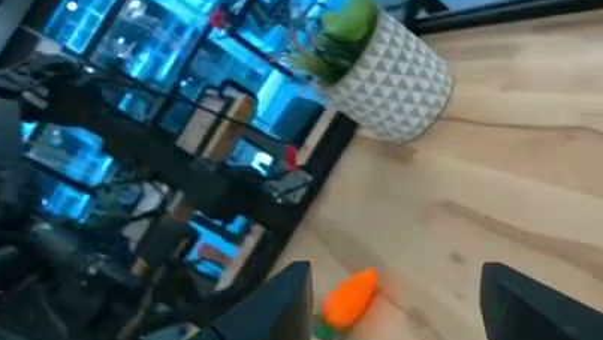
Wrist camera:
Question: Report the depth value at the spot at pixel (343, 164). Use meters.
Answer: ~0.765 m

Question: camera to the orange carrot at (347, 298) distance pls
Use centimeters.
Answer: ~50.6 cm

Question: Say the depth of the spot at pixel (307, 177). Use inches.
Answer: ~30.9 in

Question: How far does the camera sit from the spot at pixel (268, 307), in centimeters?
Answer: ~8.1 cm

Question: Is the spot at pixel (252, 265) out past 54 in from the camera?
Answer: no

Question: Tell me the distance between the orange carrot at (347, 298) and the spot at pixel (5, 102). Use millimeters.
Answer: ~439 mm

